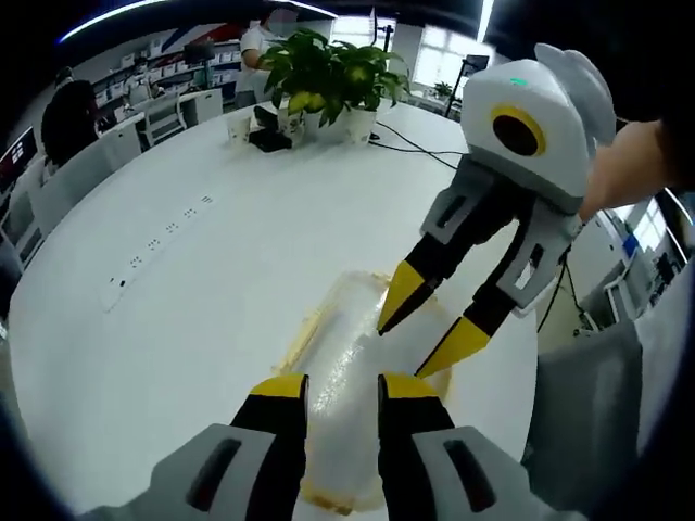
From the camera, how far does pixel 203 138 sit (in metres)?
0.558

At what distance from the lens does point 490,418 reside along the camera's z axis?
0.586 feet

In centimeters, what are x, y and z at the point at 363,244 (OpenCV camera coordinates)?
(2.8, -3.4, 31.8)

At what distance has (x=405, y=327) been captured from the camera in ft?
0.807

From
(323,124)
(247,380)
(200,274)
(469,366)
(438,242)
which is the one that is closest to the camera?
(438,242)

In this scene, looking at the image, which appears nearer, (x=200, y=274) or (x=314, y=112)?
(x=200, y=274)

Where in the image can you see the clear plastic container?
(348, 390)

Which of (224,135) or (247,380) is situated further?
(224,135)

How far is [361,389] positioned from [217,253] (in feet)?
0.798

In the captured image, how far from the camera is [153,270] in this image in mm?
243

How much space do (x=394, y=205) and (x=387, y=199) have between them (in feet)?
0.070

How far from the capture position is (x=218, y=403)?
0.167 m

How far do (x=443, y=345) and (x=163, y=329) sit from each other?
10.94 inches

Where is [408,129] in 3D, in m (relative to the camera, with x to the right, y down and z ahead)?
(0.263, -0.558, 0.772)

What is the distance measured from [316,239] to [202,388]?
0.770 feet

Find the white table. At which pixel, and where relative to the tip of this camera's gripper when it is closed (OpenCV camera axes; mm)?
(163, 315), offset (-212, 5, 84)

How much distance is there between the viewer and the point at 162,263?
0.253m

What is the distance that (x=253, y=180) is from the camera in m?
0.395

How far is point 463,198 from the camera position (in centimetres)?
12.2
